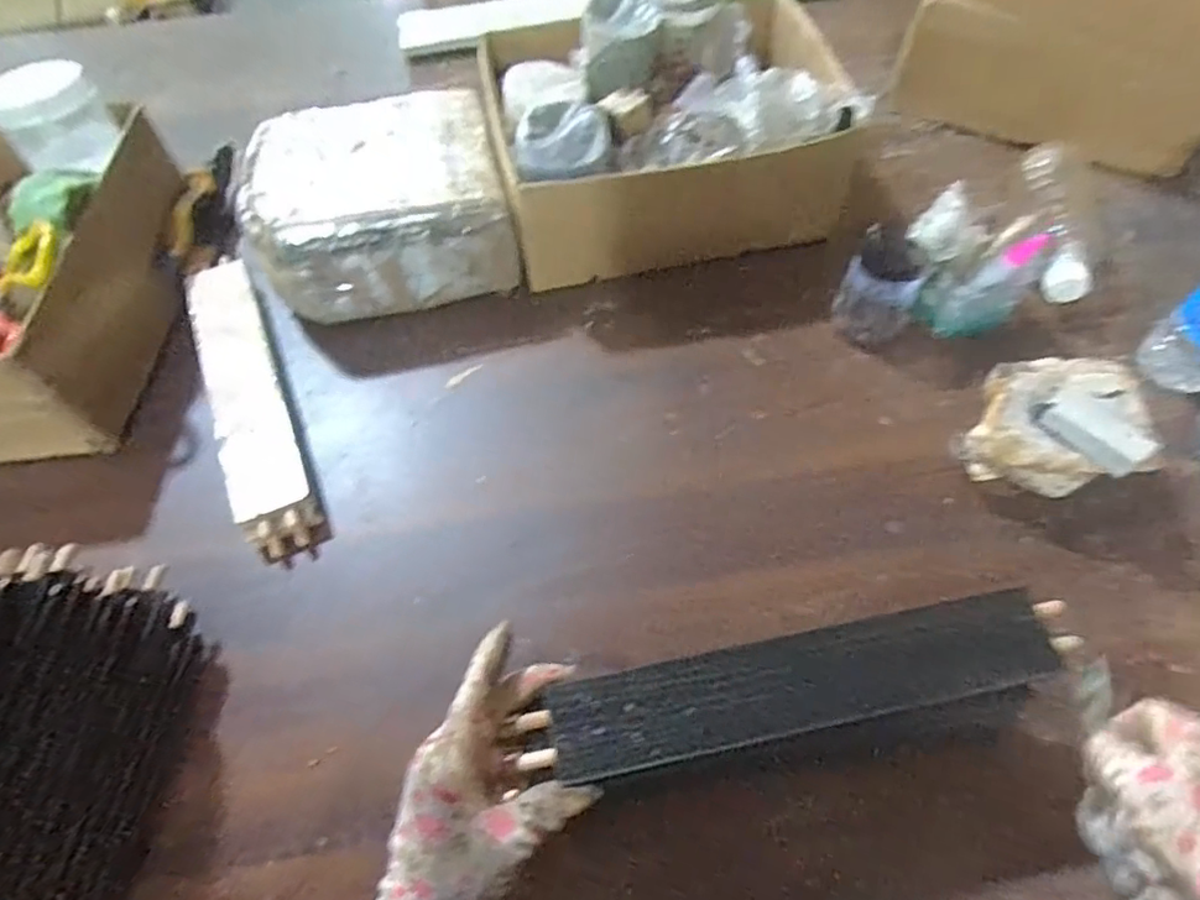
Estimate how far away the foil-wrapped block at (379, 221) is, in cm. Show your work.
Edges: (239, 230), (502, 187)
Actual size ≈ 25.7 cm
Size in the image = √((502 - 239)² + (230 - 187)²) = 266 px
Focal length ≈ 690 px
Depth = focal length × actual size / size in the image = 690 × 25.7 / 266 = 66.7 cm
